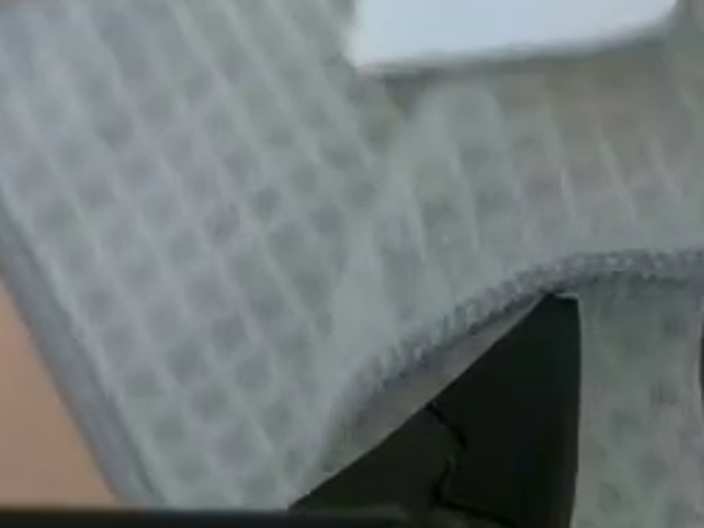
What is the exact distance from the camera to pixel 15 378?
0.494 feet

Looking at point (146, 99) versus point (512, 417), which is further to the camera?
point (146, 99)

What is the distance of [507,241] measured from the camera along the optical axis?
0.454ft

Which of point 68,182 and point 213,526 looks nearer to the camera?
point 213,526

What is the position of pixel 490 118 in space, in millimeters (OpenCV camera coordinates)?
(22, -23, 142)

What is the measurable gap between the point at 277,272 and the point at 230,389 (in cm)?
1.9

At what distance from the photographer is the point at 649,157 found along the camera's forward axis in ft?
0.45

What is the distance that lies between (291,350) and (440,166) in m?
0.04

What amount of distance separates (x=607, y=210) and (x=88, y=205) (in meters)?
0.08

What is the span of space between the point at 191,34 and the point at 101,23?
0.01m

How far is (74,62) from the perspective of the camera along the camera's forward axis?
6.23 inches

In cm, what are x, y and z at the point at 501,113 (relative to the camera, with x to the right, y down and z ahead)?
(2.4, -2.4, 14.2)

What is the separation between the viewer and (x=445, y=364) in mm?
138

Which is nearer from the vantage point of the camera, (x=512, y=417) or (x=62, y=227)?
(x=512, y=417)

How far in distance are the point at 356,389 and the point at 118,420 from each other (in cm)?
3.5

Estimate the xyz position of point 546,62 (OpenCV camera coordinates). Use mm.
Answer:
(31, -32, 141)

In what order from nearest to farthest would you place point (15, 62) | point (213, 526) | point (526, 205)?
point (213, 526) → point (526, 205) → point (15, 62)

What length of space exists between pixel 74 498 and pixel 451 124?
0.08 metres

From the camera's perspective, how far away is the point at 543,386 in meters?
0.08

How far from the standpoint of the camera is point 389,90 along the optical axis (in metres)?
0.15

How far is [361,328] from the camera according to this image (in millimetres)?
141

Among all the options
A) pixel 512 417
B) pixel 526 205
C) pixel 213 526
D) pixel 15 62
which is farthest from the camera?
pixel 15 62

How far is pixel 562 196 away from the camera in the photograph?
0.454 ft
